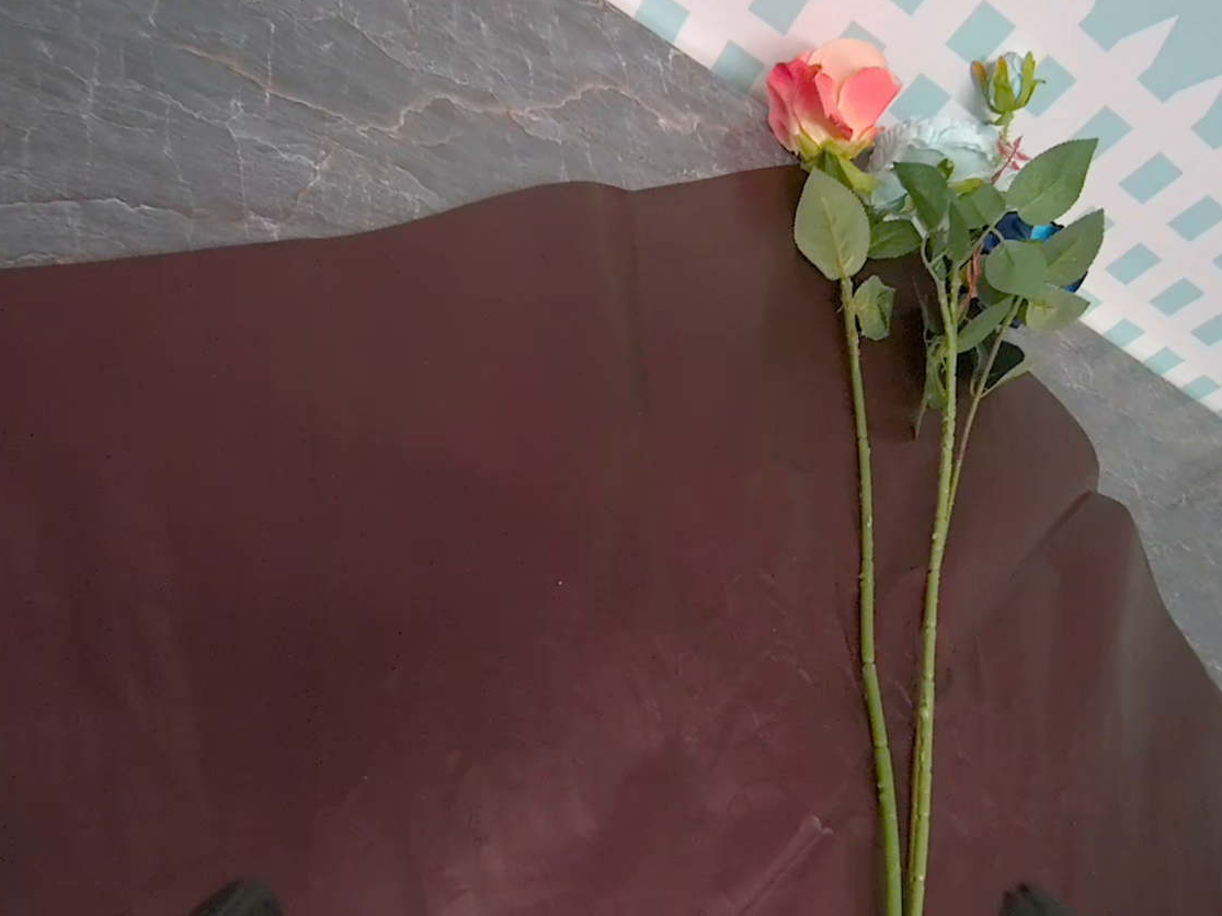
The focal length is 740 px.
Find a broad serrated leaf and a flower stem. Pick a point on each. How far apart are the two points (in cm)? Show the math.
Broad serrated leaf: at (830, 213), depth ≈ 41.8 cm
Flower stem: at (852, 331), depth ≈ 41.1 cm
Gap across the image ≈ 6.5 cm
Depth gap = 41.8 - 41.1 = 0.7 cm
Distance = √(gap across the image² + depth gap²) = √(6.5² + 0.7²) = 6.5 cm
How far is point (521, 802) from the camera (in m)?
0.231
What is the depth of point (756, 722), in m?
0.286
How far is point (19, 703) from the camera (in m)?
0.181
